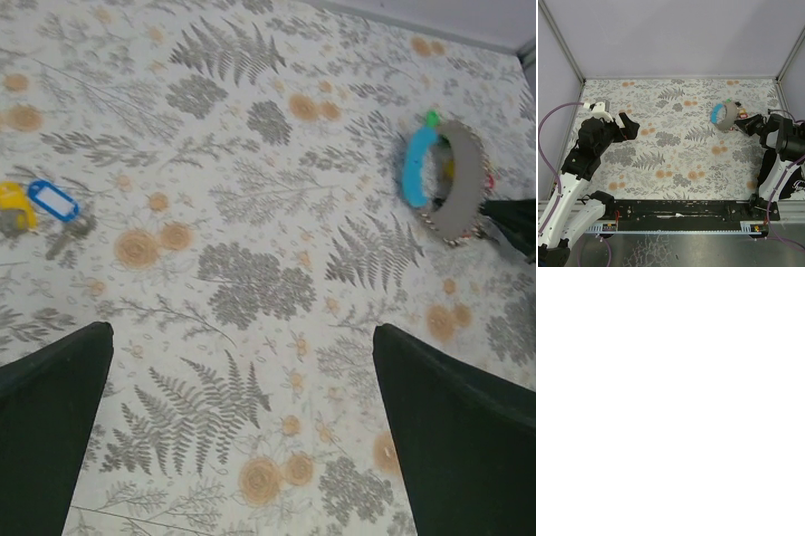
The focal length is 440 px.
Under 17 cm from the camera, the loose keys at (19, 213)?
Options: Yes | No
No
What is the distance between the camera and the point at (134, 129)?
Options: 163.2 cm | 43.7 cm | 84.5 cm
43.7 cm
For this image, determine the depth of the point at (170, 450).
Options: 73.8 cm | 35.8 cm | 313.2 cm | 152.0 cm
35.8 cm
From the camera, how far is the point at (360, 326)?
Options: 25.5 cm | 47.9 cm
47.9 cm
How far from the camera would you say the point at (194, 204) is?
Options: 62.2 cm | 44.0 cm | 88.0 cm | 31.1 cm
44.0 cm
